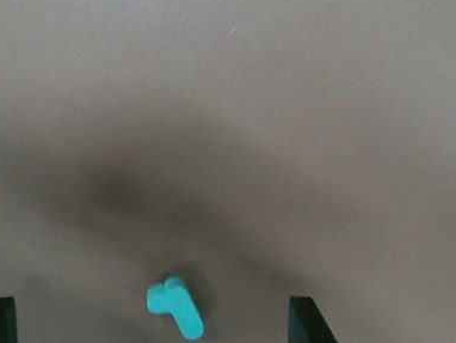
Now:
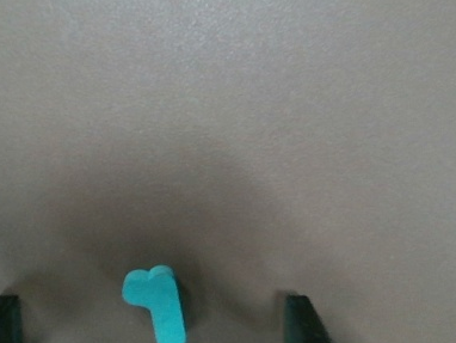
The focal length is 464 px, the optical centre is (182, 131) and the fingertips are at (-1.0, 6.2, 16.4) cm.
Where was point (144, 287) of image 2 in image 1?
[163, 300]
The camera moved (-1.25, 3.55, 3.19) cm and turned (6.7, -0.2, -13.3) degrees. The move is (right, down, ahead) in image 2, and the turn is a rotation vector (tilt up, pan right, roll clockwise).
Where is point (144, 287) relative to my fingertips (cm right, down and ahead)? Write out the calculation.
Same point in image 1: (163, 300)
Lens distortion: small
Without the rotation = (163, 300) rotated by (-6.7, 0.2, 13.3) degrees = (117, 355)
Parallax in y = 355 - 287 = 68 px
Pixels from centre = 355 - 131 = 224 px
Depth = (focal length · move down - pixels from centre · move ahead) / parallax = (464 · 3.55 - 224 · 3.19) / 68 = (1647.2 - 714.56) / 68 = 932.64 / 68 = 13.7 cm
Right of the camera = (x - centre x) · depth / focal length = (144 - 182) · 13.7 / 464 = -1.1 cm
Down from the camera = (y - centre y) · depth / focal length = (287 - 131) · 13.7 / 464 = 4.6 cm
Offset = (right, down, depth) - fingertips = (-1.1, 4.6, 13.7) - (-1.0, 6.2, 16.4) = (-0.1, -1.6, -2.7) cm
Between the fingers? maybe
